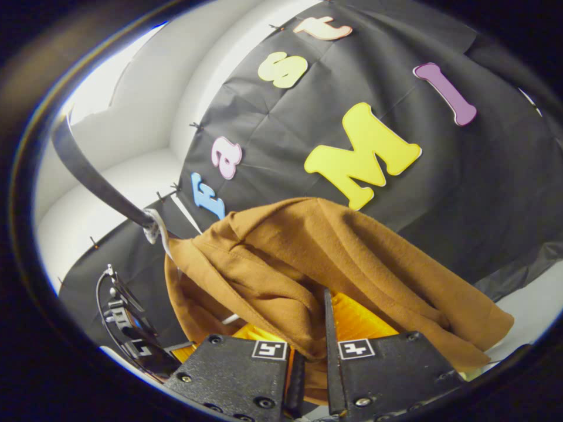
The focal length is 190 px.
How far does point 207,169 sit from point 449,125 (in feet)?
3.697

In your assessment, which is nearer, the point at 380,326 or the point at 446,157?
the point at 380,326

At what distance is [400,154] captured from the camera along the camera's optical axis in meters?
0.487

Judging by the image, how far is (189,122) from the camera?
4.984ft

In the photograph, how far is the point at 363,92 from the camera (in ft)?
1.560

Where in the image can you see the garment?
[335, 258]

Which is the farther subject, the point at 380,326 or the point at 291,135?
the point at 291,135

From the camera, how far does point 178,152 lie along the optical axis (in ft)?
5.856

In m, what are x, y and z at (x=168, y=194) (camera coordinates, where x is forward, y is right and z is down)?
(1.227, -0.851, -0.143)

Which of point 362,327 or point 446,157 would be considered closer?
point 362,327

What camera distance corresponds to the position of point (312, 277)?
0.423ft

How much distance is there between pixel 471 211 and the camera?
1.306 feet

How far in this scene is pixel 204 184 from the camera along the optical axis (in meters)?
1.040

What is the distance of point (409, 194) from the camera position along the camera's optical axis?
1.681 feet

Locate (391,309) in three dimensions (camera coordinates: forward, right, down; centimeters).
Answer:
(9.9, 7.4, 8.0)

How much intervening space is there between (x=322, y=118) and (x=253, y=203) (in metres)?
0.519

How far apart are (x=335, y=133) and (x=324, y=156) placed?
10.1 cm

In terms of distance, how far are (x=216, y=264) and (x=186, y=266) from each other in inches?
1.26
